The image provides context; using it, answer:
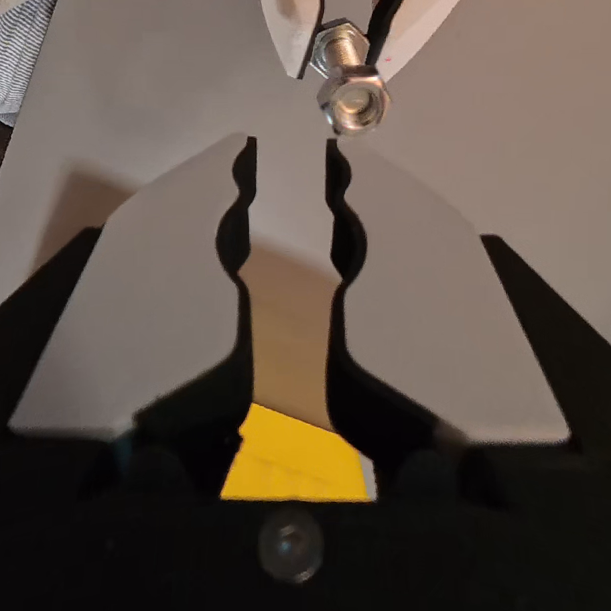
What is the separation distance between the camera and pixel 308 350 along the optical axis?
1.436 feet

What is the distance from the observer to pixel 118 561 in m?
0.056

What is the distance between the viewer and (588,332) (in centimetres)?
8.2

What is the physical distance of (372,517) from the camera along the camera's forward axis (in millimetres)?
60

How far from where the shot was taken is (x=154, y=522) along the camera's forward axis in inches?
2.30

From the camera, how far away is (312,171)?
13.23 inches

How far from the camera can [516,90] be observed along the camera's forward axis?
0.301 m
